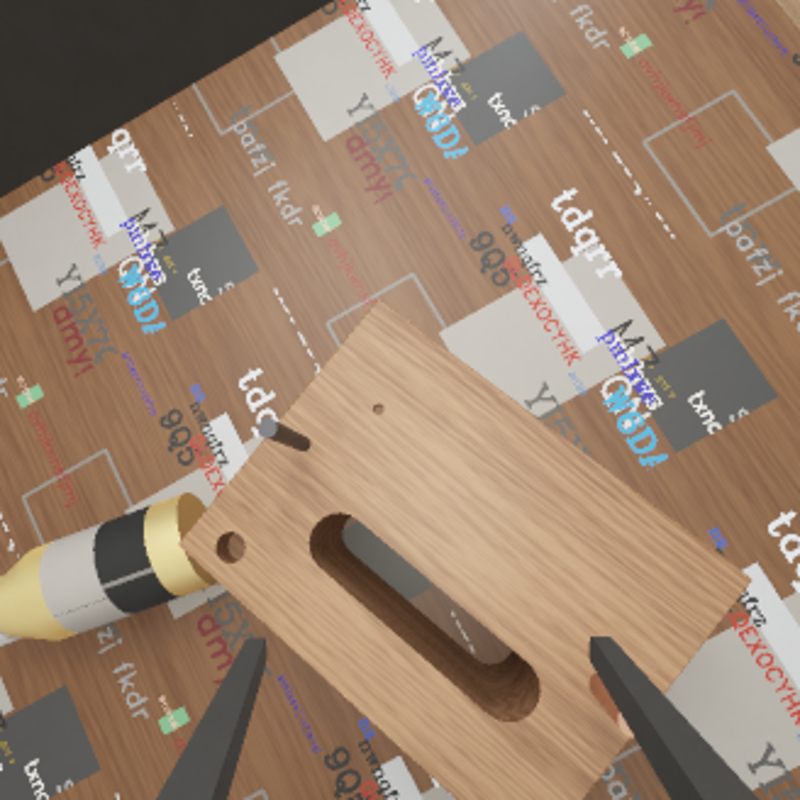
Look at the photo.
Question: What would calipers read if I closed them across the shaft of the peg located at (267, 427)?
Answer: 6 mm

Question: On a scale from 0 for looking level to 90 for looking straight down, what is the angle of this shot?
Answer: 79 deg

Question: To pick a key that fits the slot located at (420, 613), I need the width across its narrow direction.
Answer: 21 mm

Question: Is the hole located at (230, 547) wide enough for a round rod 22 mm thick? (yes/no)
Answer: no

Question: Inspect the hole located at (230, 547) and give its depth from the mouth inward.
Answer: 13 mm

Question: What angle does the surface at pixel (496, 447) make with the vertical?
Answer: 90 deg

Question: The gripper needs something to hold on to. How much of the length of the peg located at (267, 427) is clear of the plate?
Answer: 45 mm

